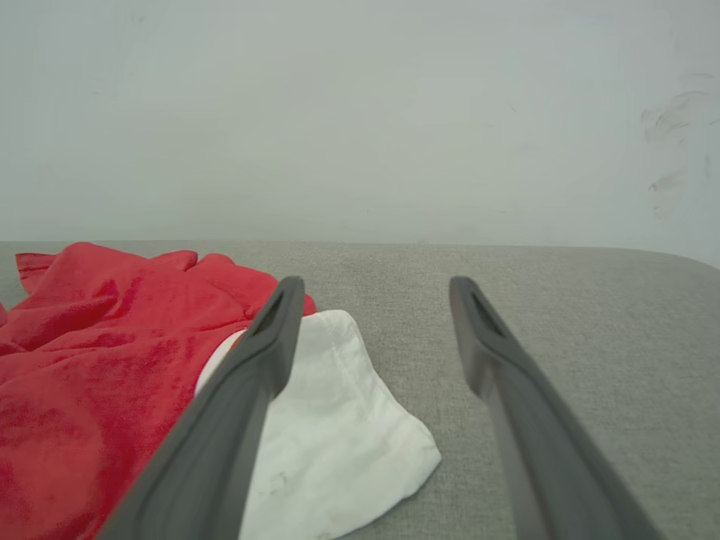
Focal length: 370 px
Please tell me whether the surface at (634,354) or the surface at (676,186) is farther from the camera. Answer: the surface at (676,186)
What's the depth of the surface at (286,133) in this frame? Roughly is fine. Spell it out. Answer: fifty-six centimetres
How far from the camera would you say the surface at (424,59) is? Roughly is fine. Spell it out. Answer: forty-eight centimetres
